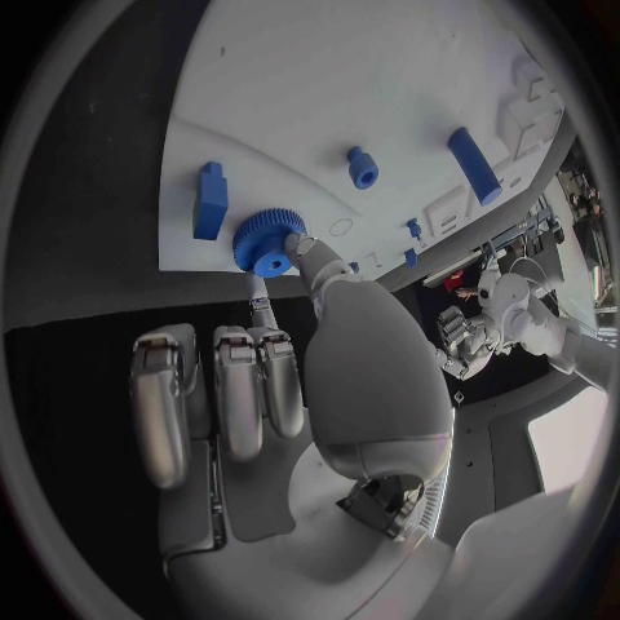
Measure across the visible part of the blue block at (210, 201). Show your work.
Physical span ≈ 3.0 cm
Edges: (206, 239), (216, 163)
Span in the image = sqrt((216 - 206)^2 + (239 - 163)^2) = 77 px
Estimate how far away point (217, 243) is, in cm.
11.8
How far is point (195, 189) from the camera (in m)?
0.07
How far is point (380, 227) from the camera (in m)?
0.17
